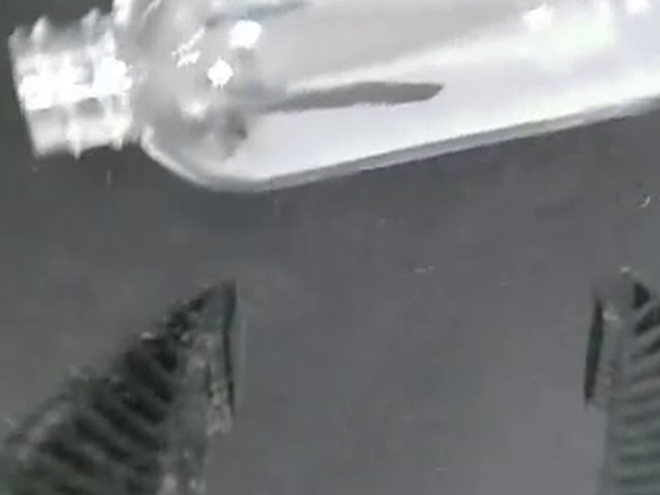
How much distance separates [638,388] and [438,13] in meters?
0.077

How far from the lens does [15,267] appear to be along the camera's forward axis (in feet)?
0.542

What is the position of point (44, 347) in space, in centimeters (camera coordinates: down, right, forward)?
(1.8, -5.3, 17.5)

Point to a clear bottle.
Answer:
(415, 38)

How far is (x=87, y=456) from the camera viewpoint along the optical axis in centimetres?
10.1

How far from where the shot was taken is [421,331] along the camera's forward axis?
205 millimetres

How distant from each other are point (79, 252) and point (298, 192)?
0.134 ft

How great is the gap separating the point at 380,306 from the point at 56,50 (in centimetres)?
8.6

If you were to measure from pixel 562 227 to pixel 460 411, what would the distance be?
51mm

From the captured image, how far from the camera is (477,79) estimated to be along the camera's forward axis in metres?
0.168

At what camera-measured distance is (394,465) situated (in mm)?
224

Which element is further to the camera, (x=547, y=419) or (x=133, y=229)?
(x=547, y=419)

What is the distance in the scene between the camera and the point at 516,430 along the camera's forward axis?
233 millimetres

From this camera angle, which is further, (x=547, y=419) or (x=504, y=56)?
(x=547, y=419)

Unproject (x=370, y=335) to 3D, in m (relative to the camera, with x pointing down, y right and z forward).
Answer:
(0.019, 0.009, 0.200)

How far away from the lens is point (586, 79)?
177 mm

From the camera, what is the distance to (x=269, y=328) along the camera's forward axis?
0.190m
